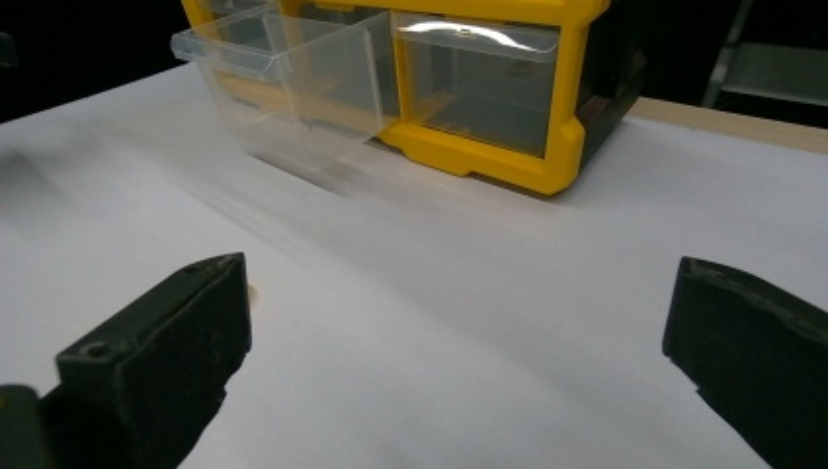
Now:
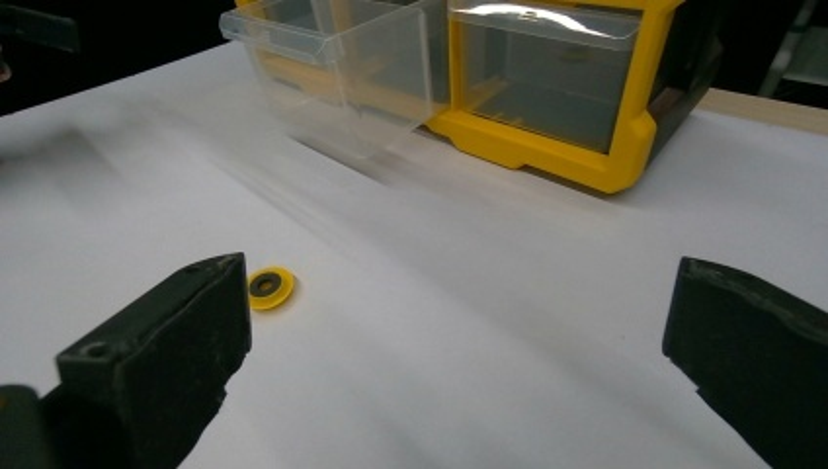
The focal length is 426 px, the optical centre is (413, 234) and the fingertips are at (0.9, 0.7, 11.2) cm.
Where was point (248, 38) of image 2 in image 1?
[200, 57]
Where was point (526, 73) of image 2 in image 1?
[473, 87]
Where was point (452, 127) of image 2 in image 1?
[402, 139]
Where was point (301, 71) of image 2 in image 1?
[256, 89]
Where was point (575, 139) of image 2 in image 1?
[514, 146]
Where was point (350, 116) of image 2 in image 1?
[301, 129]
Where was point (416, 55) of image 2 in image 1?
[365, 71]
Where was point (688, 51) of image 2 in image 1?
[610, 63]
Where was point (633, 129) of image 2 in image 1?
[563, 134]
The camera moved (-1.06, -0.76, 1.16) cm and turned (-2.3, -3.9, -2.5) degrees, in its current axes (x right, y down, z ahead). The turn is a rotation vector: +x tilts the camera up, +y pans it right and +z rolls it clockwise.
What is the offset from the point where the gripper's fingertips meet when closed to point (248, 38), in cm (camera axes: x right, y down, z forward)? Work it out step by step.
In image 1: (200, 57)
Lens distortion: small
With the camera's turn undone = (200, 57) rotated by (2.3, 3.9, 2.5) degrees = (240, 34)
Shift in x = 240 − 248 = -8 px, too small to triangulate
Depth by eye ≈ 26.9 cm
Right of the camera = (x − centre x) × depth / focal length = (248 − 413) × 26.9 / 426 = -10.4 cm
Down from the camera = (y − centre y) × depth / focal length = (38 − 234) × 26.9 / 426 = -12.4 cm
From the fingertips = (right, down, depth) − fingertips = (-10.4, -12.4, 26.9) − (0.9, 0.7, 11.2) = (-11.3, -13.1, 15.7) cm
Between the fingers? no
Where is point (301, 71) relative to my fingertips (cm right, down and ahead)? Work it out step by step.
In image 1: (256, 89)
Lens distortion: small
With the camera's turn undone = (256, 89) rotated by (2.3, 3.9, 2.5) degrees = (293, 67)
Shift in x = 293 − 301 = -8 px, too small to triangulate
Depth by eye ≈ 27.0 cm
Right of the camera = (x − centre x) × depth / focal length = (301 − 413) × 27.0 / 426 = -7.1 cm
Down from the camera = (y − centre y) × depth / focal length = (71 − 234) × 27.0 / 426 = -10.3 cm
From the fingertips = (right, down, depth) − fingertips = (-7.1, -10.3, 27.0) − (0.9, 0.7, 11.2) = (-8.0, -11.0, 15.8) cm
Between the fingers? no
